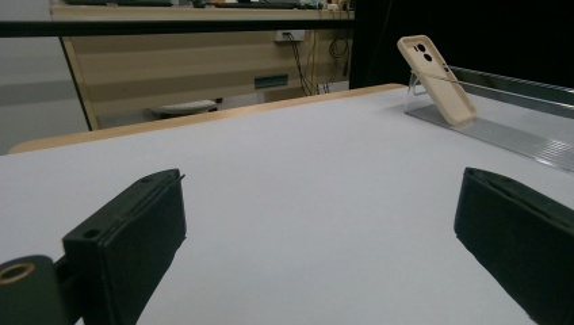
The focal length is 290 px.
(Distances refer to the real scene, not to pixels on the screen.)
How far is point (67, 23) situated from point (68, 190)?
2.758 ft

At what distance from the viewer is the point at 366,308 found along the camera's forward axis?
18.3 cm

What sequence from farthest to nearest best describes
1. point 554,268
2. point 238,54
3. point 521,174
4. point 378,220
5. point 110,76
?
point 238,54 → point 110,76 → point 521,174 → point 378,220 → point 554,268

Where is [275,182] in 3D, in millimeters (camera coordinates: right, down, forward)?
(-13, 20, 310)

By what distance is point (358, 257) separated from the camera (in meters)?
0.219

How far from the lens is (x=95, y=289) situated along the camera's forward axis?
0.187 feet

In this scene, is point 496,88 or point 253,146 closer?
point 253,146

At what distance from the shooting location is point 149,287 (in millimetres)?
72

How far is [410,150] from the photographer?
38.2cm

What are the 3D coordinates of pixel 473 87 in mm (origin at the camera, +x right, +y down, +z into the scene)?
(273, -111, 430)

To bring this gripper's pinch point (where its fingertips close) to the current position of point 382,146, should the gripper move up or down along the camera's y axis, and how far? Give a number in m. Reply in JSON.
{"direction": "up", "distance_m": 0.029}

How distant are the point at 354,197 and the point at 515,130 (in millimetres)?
286

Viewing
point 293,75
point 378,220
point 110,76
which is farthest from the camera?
point 293,75

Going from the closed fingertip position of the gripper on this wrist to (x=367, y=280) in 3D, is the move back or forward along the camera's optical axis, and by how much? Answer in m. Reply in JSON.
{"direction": "forward", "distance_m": 0.087}

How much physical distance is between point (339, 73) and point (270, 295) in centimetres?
183.3

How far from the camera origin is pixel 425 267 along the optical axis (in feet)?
0.696

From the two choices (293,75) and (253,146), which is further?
(293,75)

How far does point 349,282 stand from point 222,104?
6.299 ft

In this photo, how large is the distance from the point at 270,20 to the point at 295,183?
3.488 ft

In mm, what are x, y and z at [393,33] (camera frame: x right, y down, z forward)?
(521, -640, 1442)

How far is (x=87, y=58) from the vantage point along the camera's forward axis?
3.909 ft

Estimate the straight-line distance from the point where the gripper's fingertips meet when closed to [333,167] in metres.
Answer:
0.230

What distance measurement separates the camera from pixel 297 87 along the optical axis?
1.764 metres

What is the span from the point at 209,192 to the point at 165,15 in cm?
124.2

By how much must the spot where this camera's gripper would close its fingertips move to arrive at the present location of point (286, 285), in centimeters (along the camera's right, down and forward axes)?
(-1.0, 7.5, 8.4)

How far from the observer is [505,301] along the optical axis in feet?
0.619
